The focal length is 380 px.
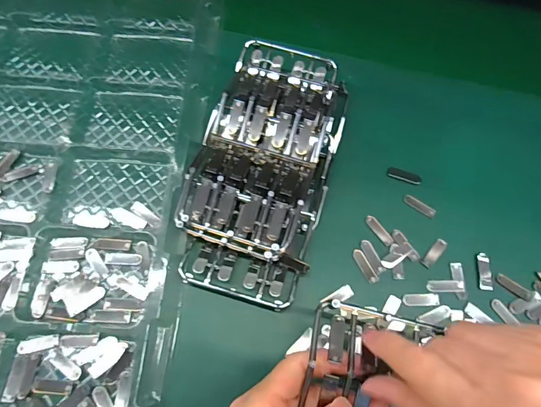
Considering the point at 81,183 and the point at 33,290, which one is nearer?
the point at 33,290

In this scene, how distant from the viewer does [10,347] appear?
0.903ft

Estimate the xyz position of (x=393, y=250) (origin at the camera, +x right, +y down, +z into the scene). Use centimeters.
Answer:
(9.9, 3.7, 30.6)

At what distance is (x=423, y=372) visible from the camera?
17.7 centimetres

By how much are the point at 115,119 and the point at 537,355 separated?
1.120 feet

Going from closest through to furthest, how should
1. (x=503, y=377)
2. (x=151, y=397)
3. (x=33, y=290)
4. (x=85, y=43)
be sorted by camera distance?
(x=503, y=377) < (x=151, y=397) < (x=33, y=290) < (x=85, y=43)

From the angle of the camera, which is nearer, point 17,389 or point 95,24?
point 17,389

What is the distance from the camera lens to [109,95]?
1.157 ft

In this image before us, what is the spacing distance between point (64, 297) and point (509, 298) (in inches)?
13.34

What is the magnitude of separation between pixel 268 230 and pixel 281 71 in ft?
0.483

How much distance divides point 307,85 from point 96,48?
0.698ft

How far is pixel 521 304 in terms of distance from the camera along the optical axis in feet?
0.964

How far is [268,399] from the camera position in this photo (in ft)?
0.682

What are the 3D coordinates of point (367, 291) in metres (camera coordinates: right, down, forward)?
(0.075, 0.067, 0.296)

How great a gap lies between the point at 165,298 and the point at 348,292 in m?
0.137

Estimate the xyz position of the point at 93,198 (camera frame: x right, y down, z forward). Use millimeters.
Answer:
(-146, -5, 317)

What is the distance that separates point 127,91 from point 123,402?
25.8 cm

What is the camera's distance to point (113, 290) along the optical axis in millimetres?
292

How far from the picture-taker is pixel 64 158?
326 millimetres

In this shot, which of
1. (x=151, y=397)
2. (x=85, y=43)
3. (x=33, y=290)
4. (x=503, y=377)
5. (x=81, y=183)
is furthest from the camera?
(x=85, y=43)

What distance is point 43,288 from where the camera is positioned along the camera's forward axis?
11.49 inches

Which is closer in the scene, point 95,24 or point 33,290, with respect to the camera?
point 33,290

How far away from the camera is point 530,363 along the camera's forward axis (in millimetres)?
158
